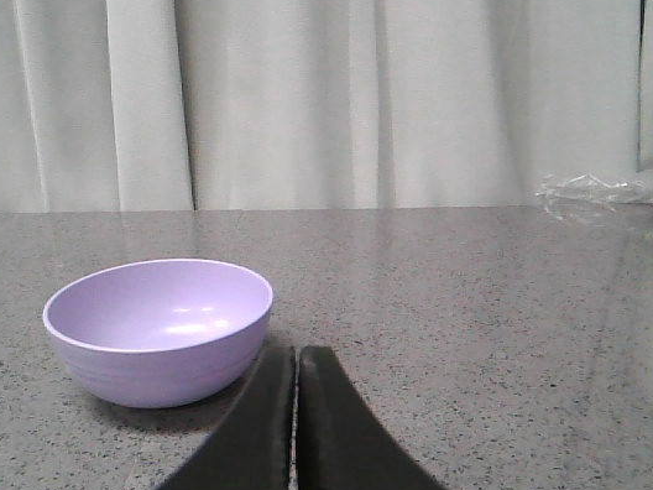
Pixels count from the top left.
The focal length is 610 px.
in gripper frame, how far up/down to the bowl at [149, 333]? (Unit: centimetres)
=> down 13.3 cm
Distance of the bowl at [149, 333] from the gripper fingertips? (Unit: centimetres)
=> roughly 30.9 cm
